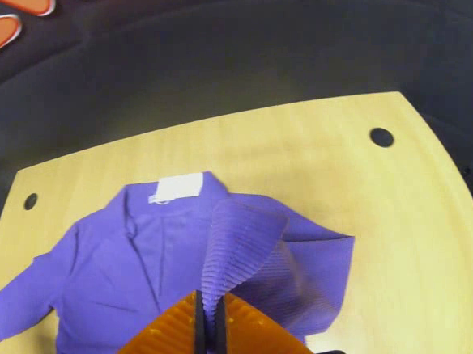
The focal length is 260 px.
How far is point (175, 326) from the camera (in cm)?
10.2
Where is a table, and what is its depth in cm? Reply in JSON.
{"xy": [411, 244], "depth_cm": 30.0}
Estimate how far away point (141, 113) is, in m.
0.512
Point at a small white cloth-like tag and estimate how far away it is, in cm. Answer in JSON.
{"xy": [176, 187], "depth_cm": 47.5}
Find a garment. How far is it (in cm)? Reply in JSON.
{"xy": [117, 276], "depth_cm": 38.8}
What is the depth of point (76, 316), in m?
0.359
